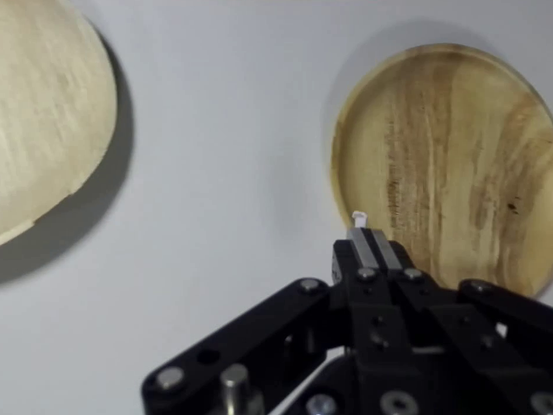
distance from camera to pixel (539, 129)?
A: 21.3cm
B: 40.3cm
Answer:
B: 40.3cm
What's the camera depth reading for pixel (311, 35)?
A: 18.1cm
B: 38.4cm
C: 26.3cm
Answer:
B: 38.4cm
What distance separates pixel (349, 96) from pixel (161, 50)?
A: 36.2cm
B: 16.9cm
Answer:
B: 16.9cm
